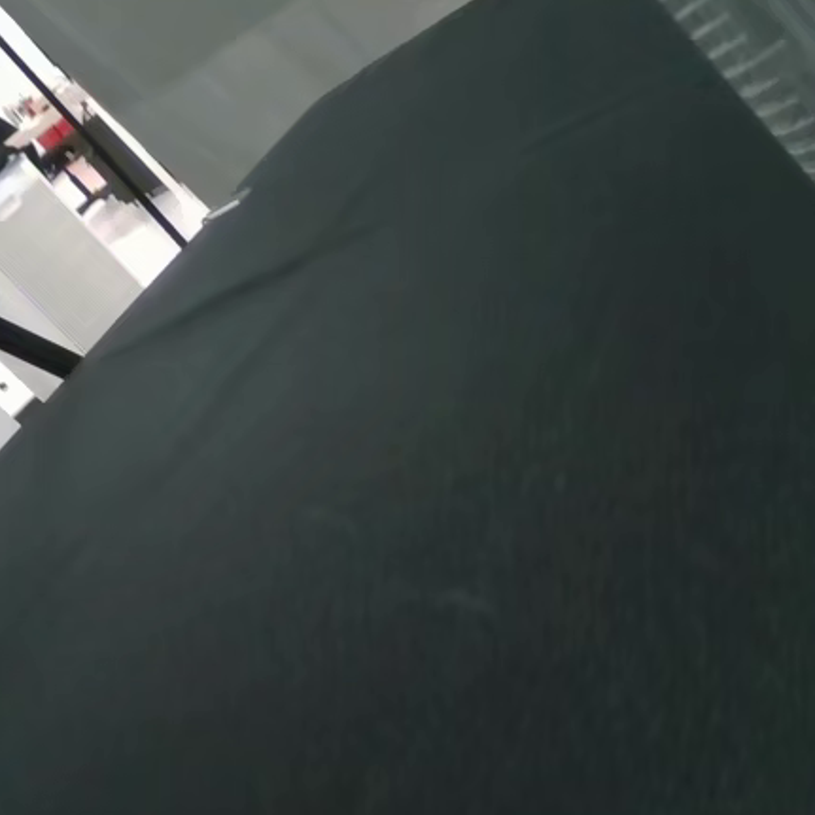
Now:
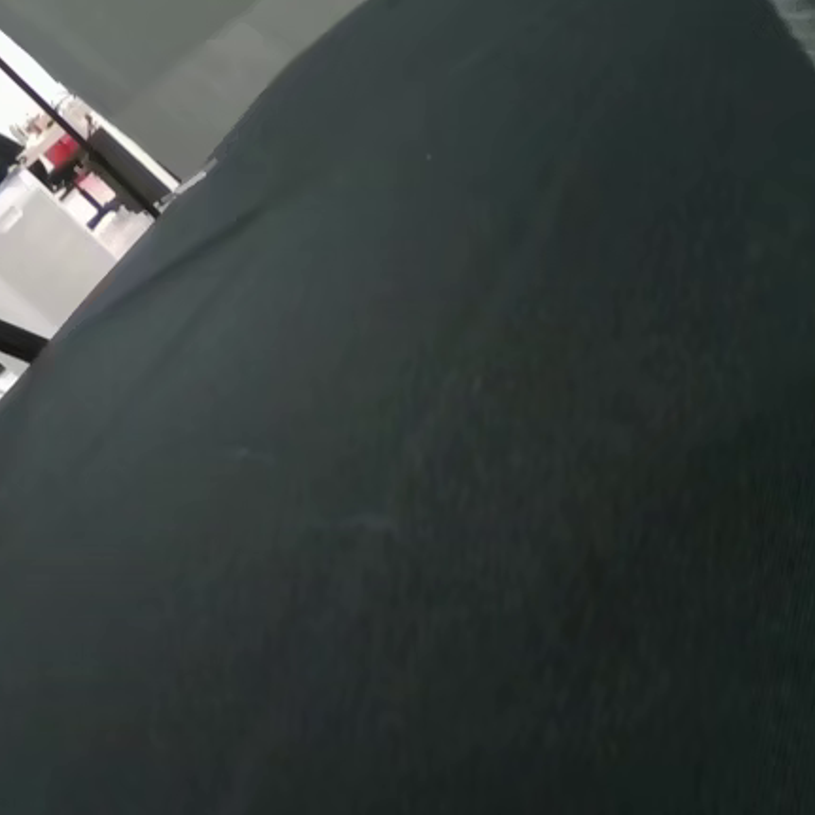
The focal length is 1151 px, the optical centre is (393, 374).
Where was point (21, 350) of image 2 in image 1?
[50, 363]
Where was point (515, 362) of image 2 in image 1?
[596, 464]
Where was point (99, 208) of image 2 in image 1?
[88, 195]
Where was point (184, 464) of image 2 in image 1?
[258, 513]
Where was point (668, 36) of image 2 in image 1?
[727, 157]
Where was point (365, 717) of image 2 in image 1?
[479, 786]
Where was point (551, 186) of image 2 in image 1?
[619, 290]
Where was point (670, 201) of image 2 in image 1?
[739, 329]
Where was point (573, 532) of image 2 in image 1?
[667, 638]
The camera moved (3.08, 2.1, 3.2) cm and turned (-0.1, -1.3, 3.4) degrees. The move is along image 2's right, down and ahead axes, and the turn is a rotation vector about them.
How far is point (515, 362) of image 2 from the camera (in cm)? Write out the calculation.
Match in image 1: (596, 464)
Lens distortion: small
Without the rotation = (596, 464) rotated by (0.1, 1.3, -3.4) degrees = (628, 449)
Disparity in x = 628 - 515 = 113 px
Pixels from centre = 628 - 393 = 235 px
Depth = (focal length * move right - pixels from centre * move ahead) / disparity = (1151 * 3.08 - 235 * 3.2) / 113 = (3545.08 - 752) / 113 = 2793.08 / 113 = 24.7 cm
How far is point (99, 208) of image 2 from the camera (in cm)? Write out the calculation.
Match in image 1: (88, 195)
Lens distortion: small
Without the rotation = (88, 195) rotated by (0.1, 1.3, -3.4) degrees = (106, 212)
Disparity in x = 106 - 99 = 7 px, too small to triangulate
Estimated depth ≈ 767.6 cm
